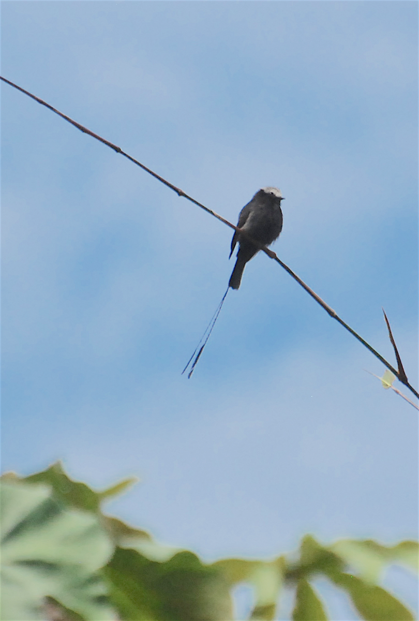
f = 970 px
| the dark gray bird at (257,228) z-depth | 45.7 in |
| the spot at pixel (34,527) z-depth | 23.8 in |
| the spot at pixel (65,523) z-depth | 23.9 in |
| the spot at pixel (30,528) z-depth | 23.8 in |
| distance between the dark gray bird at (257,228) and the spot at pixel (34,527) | 24.6 in |
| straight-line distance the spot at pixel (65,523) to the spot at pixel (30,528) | 0.9 in |
